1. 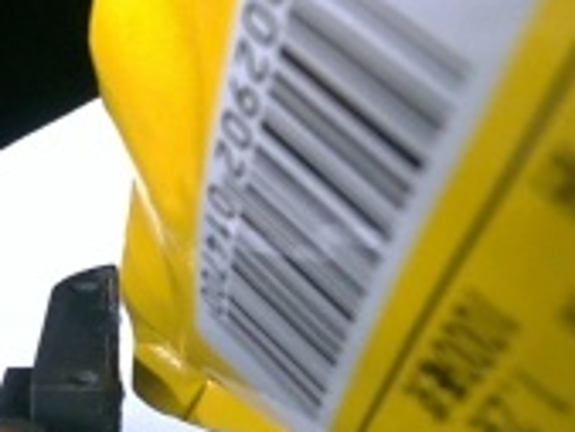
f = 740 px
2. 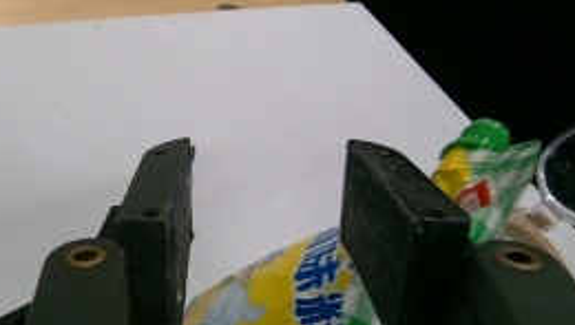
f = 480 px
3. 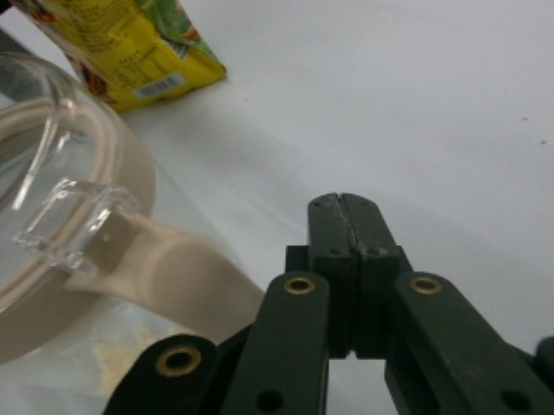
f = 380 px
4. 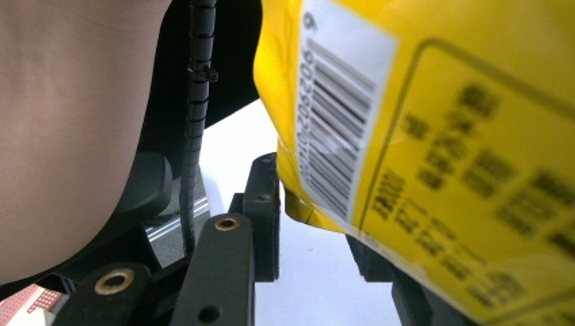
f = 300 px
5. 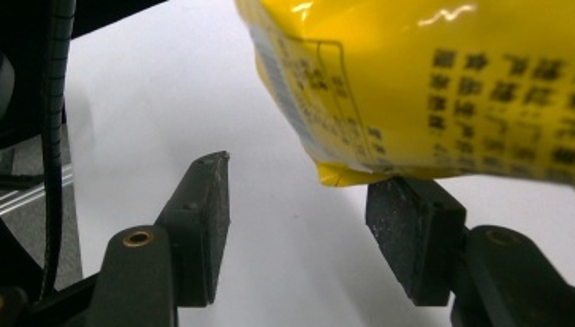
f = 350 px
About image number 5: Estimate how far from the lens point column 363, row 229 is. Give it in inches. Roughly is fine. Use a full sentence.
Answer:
The depth of point column 363, row 229 is 7 inches.
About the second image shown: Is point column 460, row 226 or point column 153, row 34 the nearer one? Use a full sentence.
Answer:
The nearer to the camera, of point column 460, row 226 and point column 153, row 34, is point column 460, row 226.
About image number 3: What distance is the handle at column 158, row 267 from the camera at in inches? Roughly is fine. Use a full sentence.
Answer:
From where the picture was taken, the handle at column 158, row 267 is about 3 inches away.
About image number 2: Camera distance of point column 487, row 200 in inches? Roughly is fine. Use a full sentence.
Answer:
From the lens, point column 487, row 200 is about 6 inches away.
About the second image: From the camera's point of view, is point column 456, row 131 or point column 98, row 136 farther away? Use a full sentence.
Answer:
Of point column 98, row 136 and point column 456, row 131, the one sitting further away is point column 456, row 131.
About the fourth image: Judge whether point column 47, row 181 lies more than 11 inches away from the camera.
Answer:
no
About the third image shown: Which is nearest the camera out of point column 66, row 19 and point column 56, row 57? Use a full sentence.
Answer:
From the camera's viewpoint, the closer of point column 66, row 19 and point column 56, row 57 is point column 66, row 19.
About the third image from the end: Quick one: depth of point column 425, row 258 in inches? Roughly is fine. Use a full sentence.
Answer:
Seen from the camera, point column 425, row 258 lies at a depth of 6 inches.
